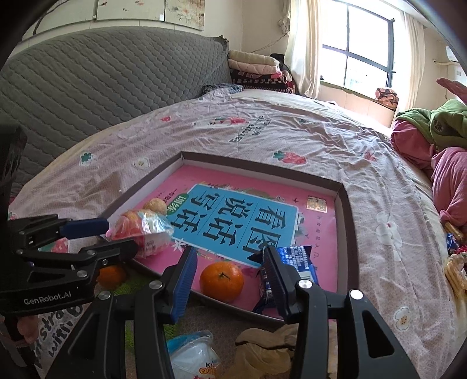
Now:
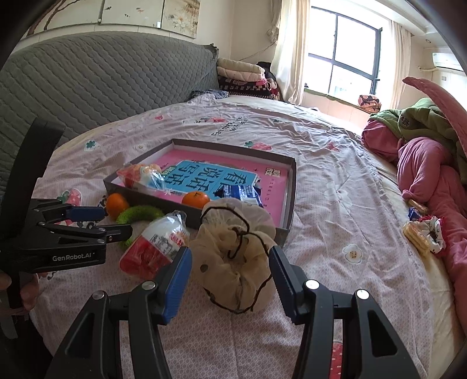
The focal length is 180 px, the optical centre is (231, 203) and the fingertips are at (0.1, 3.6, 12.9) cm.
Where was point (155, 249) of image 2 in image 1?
out of view
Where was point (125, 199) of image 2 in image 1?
[120, 267]
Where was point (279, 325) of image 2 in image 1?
out of view
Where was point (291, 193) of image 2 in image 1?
[348, 243]
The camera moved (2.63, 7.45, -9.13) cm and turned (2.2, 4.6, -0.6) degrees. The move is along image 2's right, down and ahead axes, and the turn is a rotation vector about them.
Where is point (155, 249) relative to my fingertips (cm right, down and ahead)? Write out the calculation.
In image 1: out of view, so can't triangulate
Depth: about 13.6 cm
Right of the camera: about -6.3 cm
Down from the camera: about 3.8 cm
From the fingertips = (right, down, depth) - fingertips = (-6.3, 3.8, 13.6) - (0.1, 3.6, 12.9) = (-6.4, 0.2, 0.7) cm
If I closed now, would that point be between the fingertips? no
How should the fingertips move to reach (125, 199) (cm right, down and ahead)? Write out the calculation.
In image 1: (120, 267)
Lens distortion: too large to triangulate
Depth: about 23.6 cm
Right of the camera: about -15.9 cm
Down from the camera: about -0.7 cm
From the fingertips = (right, down, depth) - fingertips = (-15.9, -0.7, 23.6) - (0.1, 3.6, 12.9) = (-16.0, -4.3, 10.7) cm
If I closed now, would that point be between the fingertips? no
